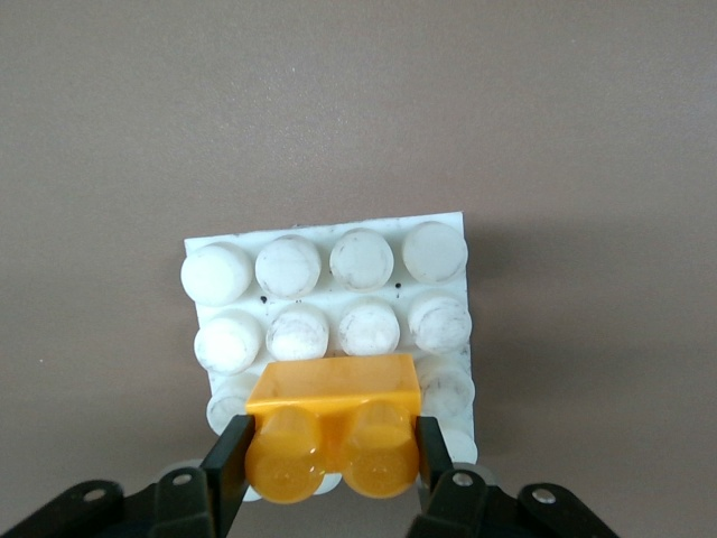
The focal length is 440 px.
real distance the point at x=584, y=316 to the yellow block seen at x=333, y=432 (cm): 14.1
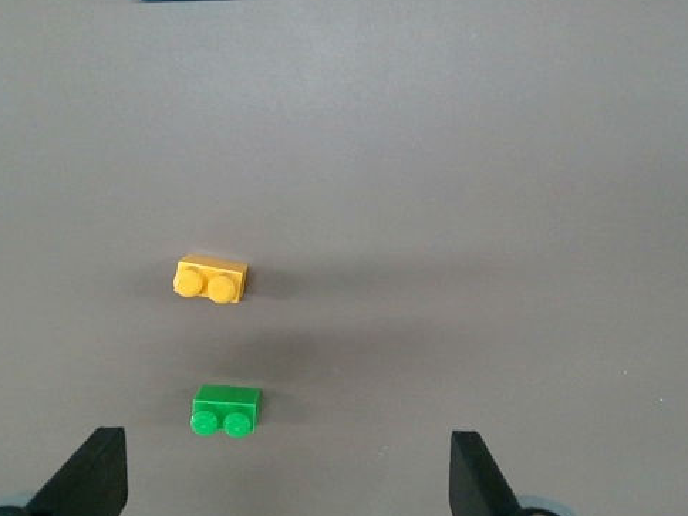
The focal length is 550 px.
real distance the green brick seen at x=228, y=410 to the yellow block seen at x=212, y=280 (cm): 13.6
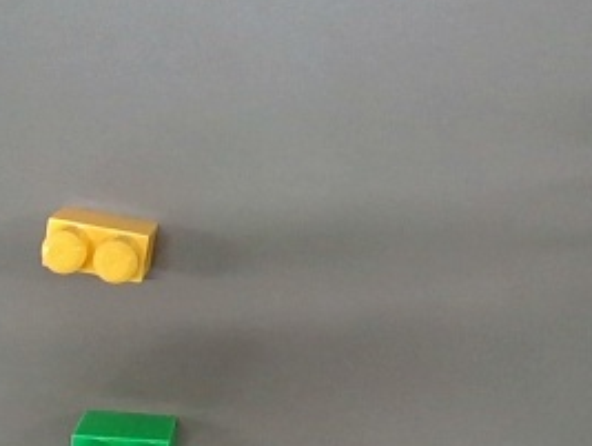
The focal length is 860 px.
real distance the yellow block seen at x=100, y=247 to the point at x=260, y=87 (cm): 14.1
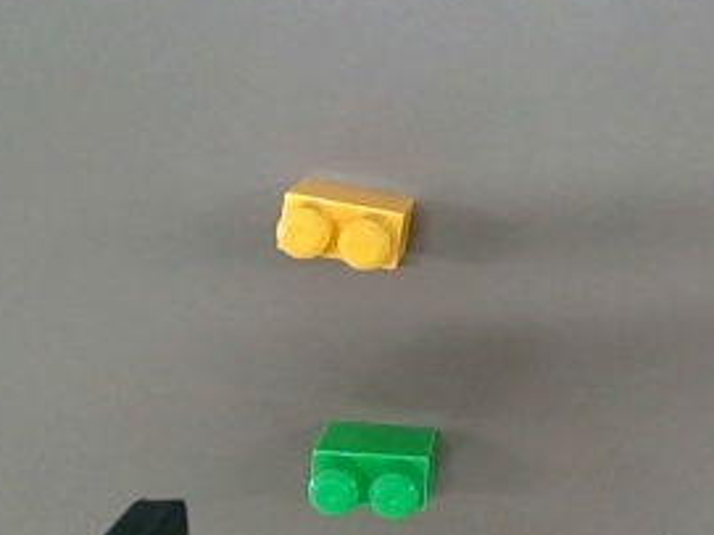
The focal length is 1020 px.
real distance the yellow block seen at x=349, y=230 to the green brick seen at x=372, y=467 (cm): 13.5
